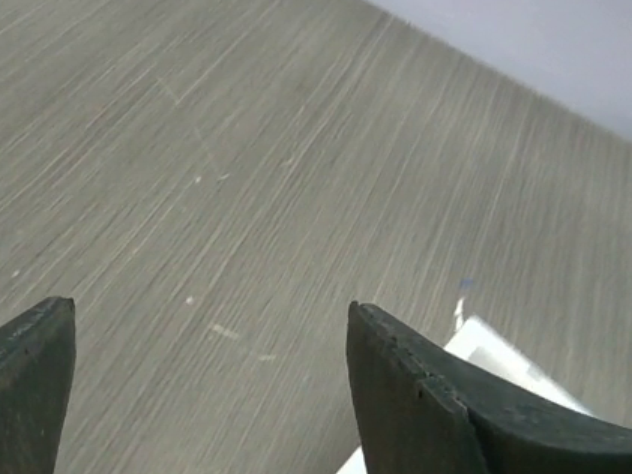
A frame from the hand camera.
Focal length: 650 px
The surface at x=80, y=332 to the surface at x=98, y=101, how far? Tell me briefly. The real-world distance between the surface at x=80, y=332 and the surface at x=98, y=101 is approximately 170 millimetres.
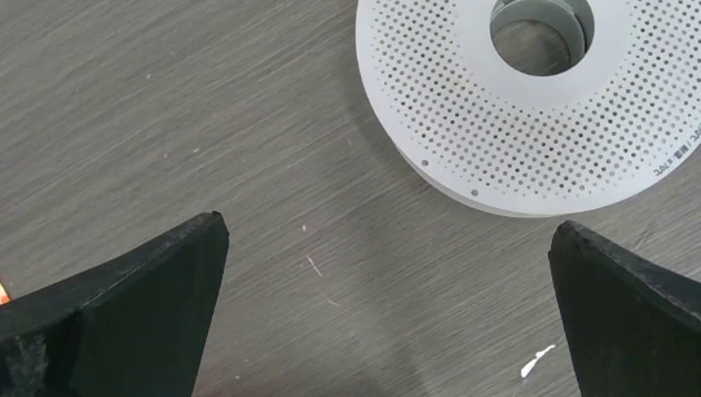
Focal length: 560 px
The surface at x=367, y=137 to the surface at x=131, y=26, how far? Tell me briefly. The real-world distance between the surface at x=367, y=137 and the surface at x=131, y=26 is approximately 188 millimetres.
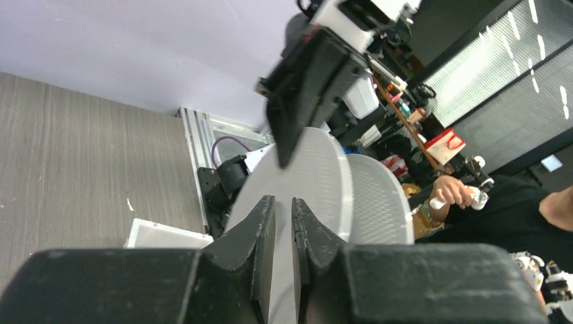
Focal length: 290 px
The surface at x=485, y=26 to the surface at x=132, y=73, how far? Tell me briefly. The real-world distance between the surface at x=485, y=26 and the surface at x=132, y=73 is approximately 4339 millimetres.
